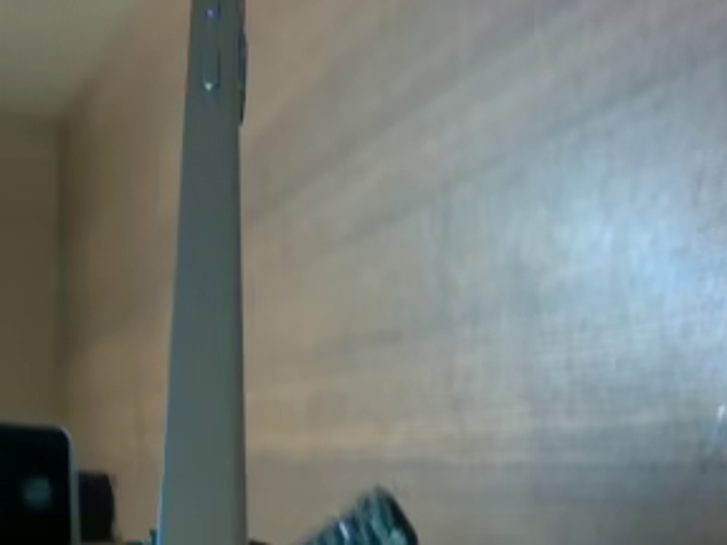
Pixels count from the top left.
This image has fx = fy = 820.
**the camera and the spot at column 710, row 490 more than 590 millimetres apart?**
No.

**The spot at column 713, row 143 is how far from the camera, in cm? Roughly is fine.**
About 25 centimetres.

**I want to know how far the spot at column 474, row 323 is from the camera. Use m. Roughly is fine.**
Roughly 0.33 metres from the viewpoint.

